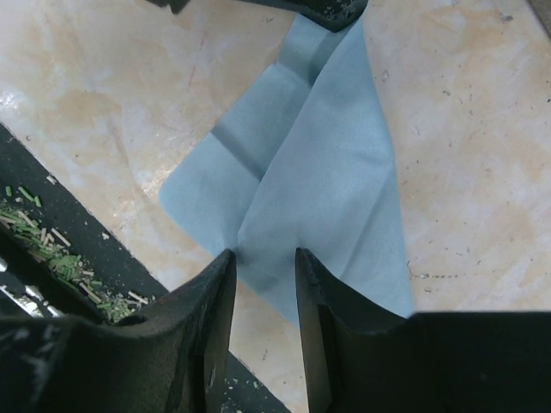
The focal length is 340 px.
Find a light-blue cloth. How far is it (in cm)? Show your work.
Position in the image: (294, 171)
Edge pixels: (263, 73), (296, 322)
Size in pixels = √((296 - 263)² + (322 - 73)²) = 251 px
Real size ≈ 11.3 cm
Distance from the camera = focal length × real size / size in pixels = 340 × 11.3 / 251 = 15.3 cm
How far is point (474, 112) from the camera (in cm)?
14.7
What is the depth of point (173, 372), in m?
0.054
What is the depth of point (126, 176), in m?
0.140
